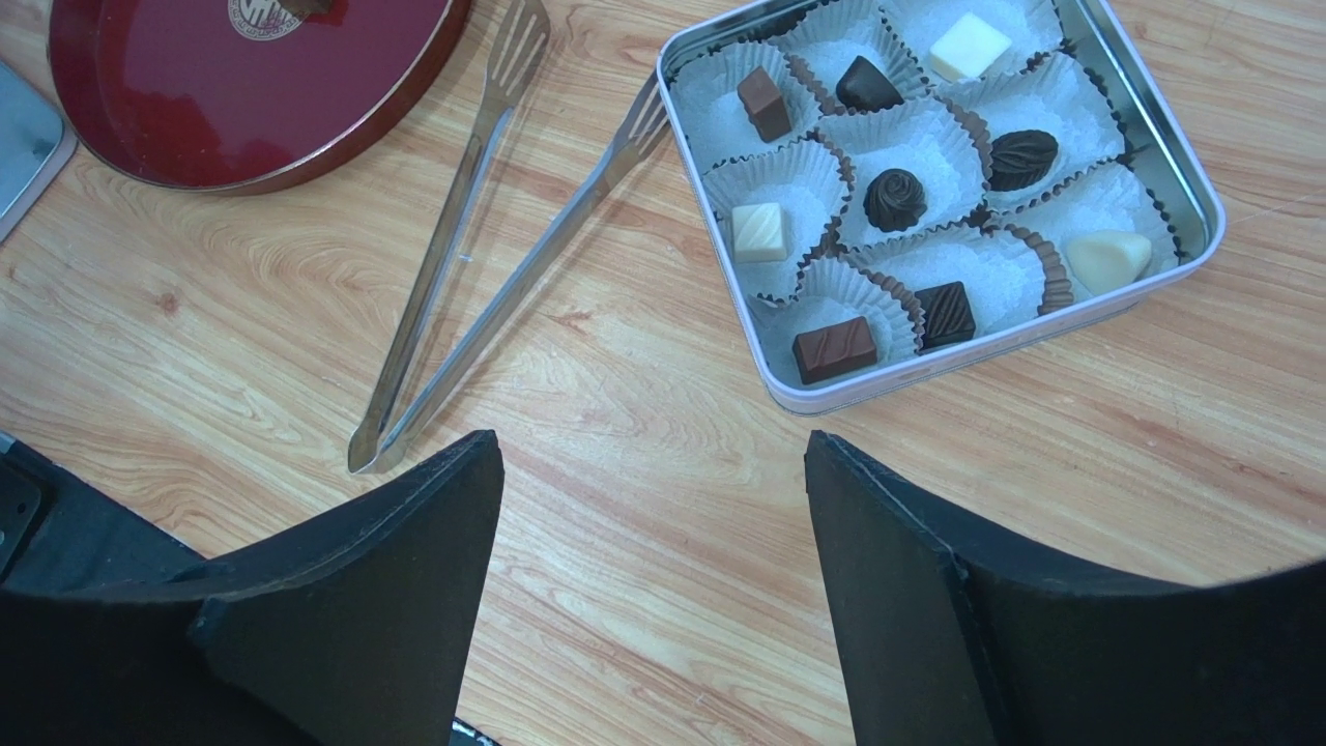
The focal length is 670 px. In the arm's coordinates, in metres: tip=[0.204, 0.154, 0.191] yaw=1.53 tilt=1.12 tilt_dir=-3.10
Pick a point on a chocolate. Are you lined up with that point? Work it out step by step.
Chocolate: pixel (895, 200)
Where the gripper would land if it went straight down: (725, 489)
Offset right in the image ≈ 0.085 m
Offset up in the image ≈ 0.127 m
Image right, in the arm's axes = (cos(yaw), sin(yaw)) = (cos(1.53), sin(1.53)) = (0.041, 0.999)
Image up, in the arm's axes = (-sin(yaw), cos(yaw)) = (-0.999, 0.041)
Move = offset right × image right + offset up × image up = 0.085 × (0.041, 0.999) + 0.127 × (-0.999, 0.041) = (-0.123, 0.090) m
Target = tip + move = (0.204, 0.154) + (-0.123, 0.090) = (0.081, 0.244) m
Length of the move = √((-0.123)² + 0.090²) = 0.152 m
Lined up (within 0.02 m)? 0.152 ≥ 0.02, so no
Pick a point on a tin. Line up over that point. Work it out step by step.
Tin: pixel (1160, 140)
Where the gripper would land if it went straight down: (725, 489)
Offset right in the image ≈ 0.187 m
Offset up in the image ≈ 0.134 m
Image right, in the arm's axes = (cos(yaw), sin(yaw)) = (cos(1.53), sin(1.53)) = (0.041, 0.999)
Image up, in the arm's axes = (-sin(yaw), cos(yaw)) = (-0.999, 0.041)
Move = offset right × image right + offset up × image up = 0.187 × (0.041, 0.999) + 0.134 × (-0.999, 0.041) = (-0.126, 0.192) m
Target = tip + move = (0.204, 0.154) + (-0.126, 0.192) = (0.078, 0.346) m
Length of the move = √((-0.126)² + 0.192²) = 0.230 m
Lined up to begin with (within 0.02 m)? 0.230 ≥ 0.02, so no
